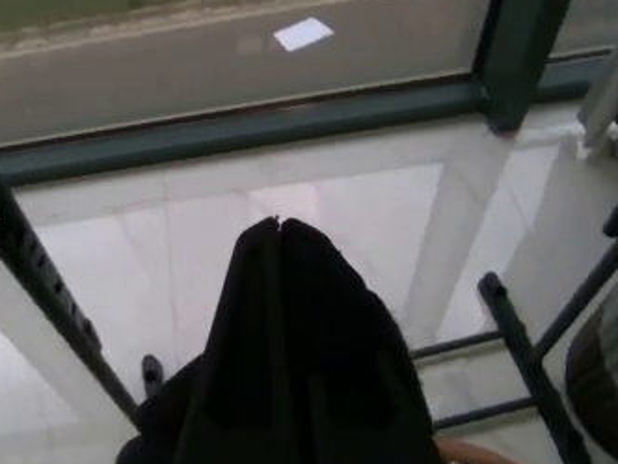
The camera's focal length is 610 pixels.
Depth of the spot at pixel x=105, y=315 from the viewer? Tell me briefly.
About 1.2 m.
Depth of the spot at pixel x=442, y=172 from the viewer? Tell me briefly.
About 1.5 m.
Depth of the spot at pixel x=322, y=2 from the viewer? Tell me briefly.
About 1.4 m.
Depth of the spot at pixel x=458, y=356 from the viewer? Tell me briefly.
About 1.2 m.
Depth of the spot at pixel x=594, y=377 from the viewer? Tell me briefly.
About 1.1 m.
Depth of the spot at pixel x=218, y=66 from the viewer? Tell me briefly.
About 1.4 m.
